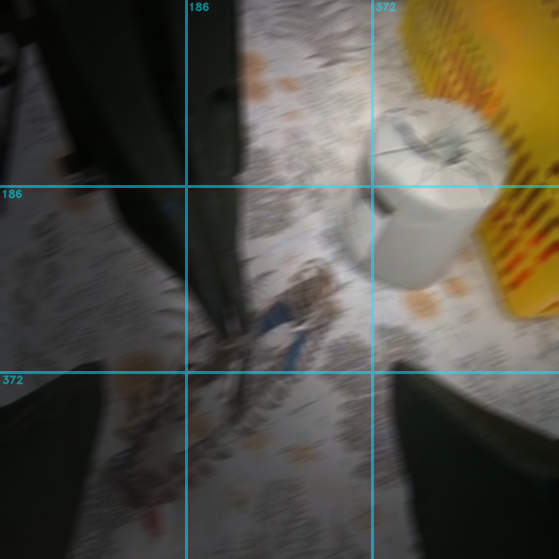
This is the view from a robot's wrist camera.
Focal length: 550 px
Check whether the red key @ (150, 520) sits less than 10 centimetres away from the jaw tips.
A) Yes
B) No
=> B
